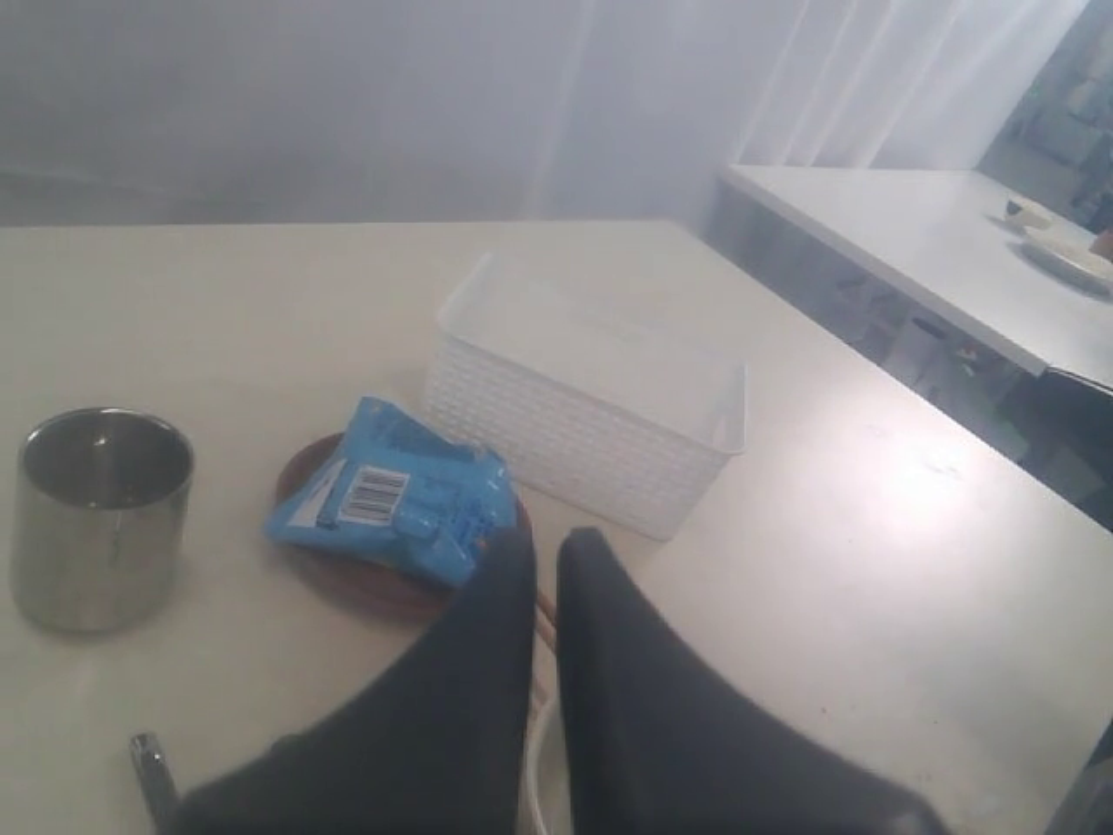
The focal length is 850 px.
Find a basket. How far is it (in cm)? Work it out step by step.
Location: (574, 444)
Endpoints: (442, 335), (728, 458)
Size in pixels = sqrt((728 - 442)^2 + (458 - 335)^2) = 311 px
Physical size ≈ 19.5 cm
Distance = focal length * physical size / size in pixels = 850 * 19.5 / 311 = 53.3 cm
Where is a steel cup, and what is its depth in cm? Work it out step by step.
Location: (103, 524)
Endpoints: (87, 634), (112, 409)
Size in pixels = sqrt((112 - 87)^2 + (634 - 409)^2) = 226 px
Physical size ≈ 10.0 cm
Distance = focal length * physical size / size in pixels = 850 * 10.0 / 226 = 37.6 cm
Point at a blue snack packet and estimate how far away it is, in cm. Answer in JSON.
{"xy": [395, 508], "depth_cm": 44.5}
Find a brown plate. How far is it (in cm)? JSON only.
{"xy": [374, 594], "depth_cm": 44.5}
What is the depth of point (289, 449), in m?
0.54
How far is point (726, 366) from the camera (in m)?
0.66
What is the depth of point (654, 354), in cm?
66.9
